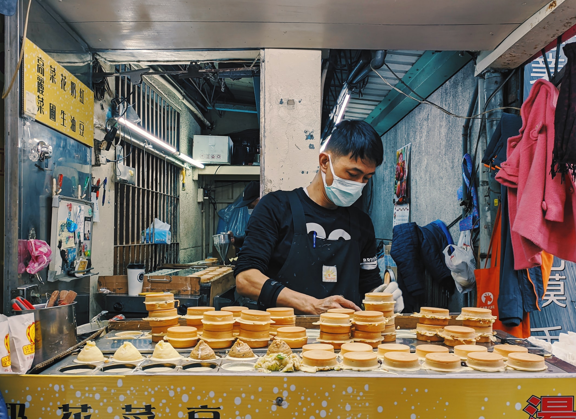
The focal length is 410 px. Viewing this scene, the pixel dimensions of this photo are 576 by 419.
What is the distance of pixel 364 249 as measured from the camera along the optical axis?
3.02 m

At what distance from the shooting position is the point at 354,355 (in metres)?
1.65

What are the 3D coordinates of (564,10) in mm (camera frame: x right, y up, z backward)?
(2012, 1449, -2976)

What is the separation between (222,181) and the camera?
12042 mm

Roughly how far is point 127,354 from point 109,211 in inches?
151

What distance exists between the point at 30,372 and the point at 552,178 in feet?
10.7

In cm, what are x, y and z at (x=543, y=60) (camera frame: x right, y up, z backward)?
(240, 140, -384)

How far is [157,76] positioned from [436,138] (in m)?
4.63

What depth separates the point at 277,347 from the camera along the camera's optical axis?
1712 millimetres

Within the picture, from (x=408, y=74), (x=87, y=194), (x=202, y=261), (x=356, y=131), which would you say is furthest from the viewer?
(x=202, y=261)

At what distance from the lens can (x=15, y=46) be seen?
2.76 meters

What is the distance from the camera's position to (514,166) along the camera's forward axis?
3.30 meters

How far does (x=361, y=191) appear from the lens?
8.90 ft

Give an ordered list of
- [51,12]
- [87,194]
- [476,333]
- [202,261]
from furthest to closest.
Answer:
1. [202,261]
2. [87,194]
3. [51,12]
4. [476,333]

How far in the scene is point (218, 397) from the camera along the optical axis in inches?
57.9

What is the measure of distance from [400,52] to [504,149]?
2.42 meters

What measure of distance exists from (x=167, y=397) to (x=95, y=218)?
3456 millimetres

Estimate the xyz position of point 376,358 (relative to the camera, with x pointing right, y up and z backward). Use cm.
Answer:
(35, -60, -163)

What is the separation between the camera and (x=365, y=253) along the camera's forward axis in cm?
302

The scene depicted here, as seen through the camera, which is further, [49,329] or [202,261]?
[202,261]

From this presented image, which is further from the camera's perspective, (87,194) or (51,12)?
(87,194)

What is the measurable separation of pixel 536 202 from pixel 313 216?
1.62 meters
